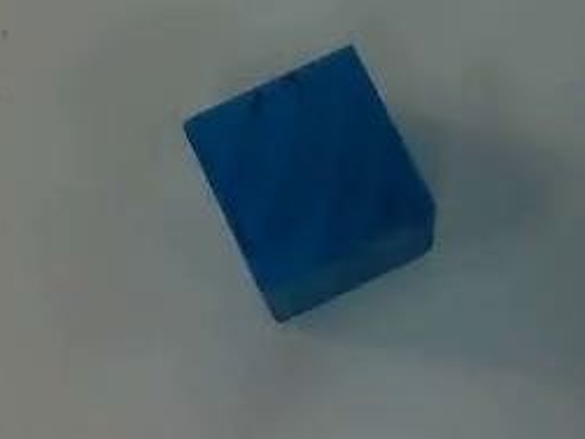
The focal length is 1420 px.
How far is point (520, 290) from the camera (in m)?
0.390
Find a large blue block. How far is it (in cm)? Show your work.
Position in the image: (318, 185)
Opposite edges: (269, 83), (363, 281)
Size in the image = sqrt((363 - 269)^2 + (281 - 83)^2) = 219 px
Actual size: about 5.8 cm
Depth = focal length * actual size / size in the image = 1420 * 5.8 / 219 = 37.6 cm
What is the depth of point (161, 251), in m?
0.393
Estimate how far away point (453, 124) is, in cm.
40.3
